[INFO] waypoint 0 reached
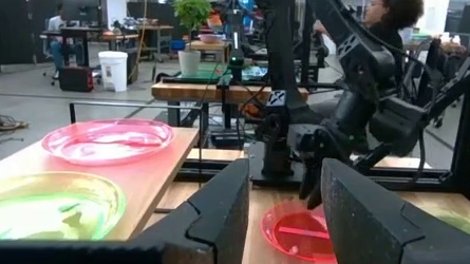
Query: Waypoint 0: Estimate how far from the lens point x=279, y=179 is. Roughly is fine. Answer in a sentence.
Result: The distance from the camera to point x=279, y=179 is 66 cm.
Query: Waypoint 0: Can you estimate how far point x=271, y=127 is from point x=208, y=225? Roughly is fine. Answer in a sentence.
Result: The distance separating point x=208, y=225 and point x=271, y=127 is roughly 58 cm.
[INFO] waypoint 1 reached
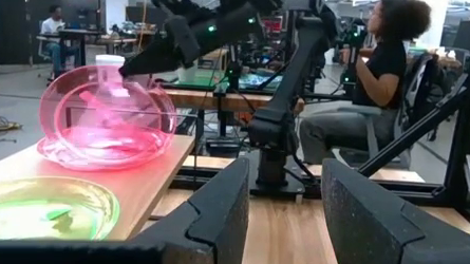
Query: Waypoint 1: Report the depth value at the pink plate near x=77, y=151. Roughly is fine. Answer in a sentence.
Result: From where the picture was taken, the pink plate near x=77, y=151 is about 43 cm away.
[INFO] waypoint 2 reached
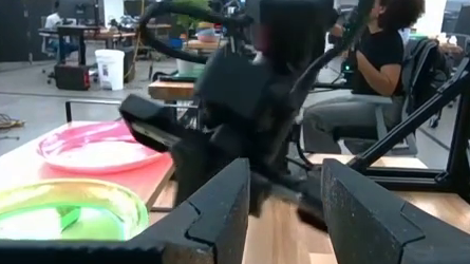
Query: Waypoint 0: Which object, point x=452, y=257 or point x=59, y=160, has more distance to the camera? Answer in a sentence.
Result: Comparing point x=59, y=160 and point x=452, y=257, the more distant object is point x=59, y=160.
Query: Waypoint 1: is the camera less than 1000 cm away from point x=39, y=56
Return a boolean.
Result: True
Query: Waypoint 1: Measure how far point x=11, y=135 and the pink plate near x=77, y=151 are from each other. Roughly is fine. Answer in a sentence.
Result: Between point x=11, y=135 and the pink plate near x=77, y=151, the distance is 358 cm.
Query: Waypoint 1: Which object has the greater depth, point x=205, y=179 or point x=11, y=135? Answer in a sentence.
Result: Between point x=205, y=179 and point x=11, y=135, the object deeper in the scene is point x=11, y=135.
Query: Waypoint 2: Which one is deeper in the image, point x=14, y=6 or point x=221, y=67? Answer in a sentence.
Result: Of the pair point x=221, y=67 and point x=14, y=6, the one farther out is point x=14, y=6.
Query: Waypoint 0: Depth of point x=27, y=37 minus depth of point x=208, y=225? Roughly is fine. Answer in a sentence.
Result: Compared with point x=208, y=225, point x=27, y=37 is farther from the lens by 520 cm.
